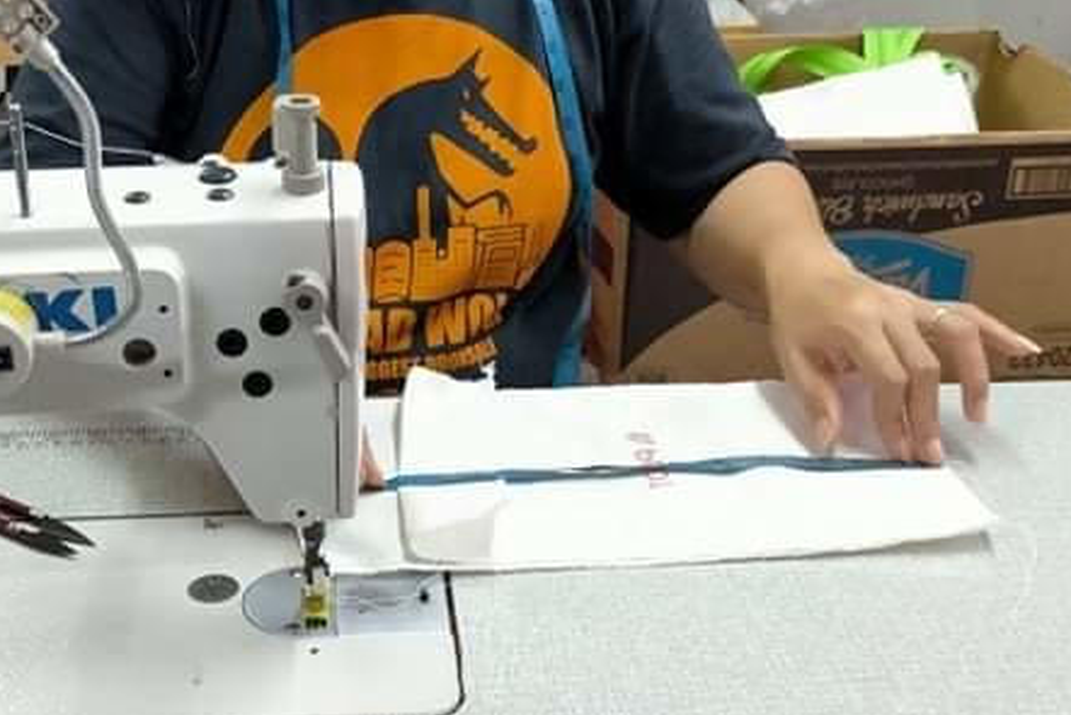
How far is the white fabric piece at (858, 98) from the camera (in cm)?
234.4
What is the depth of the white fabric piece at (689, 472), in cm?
108.9
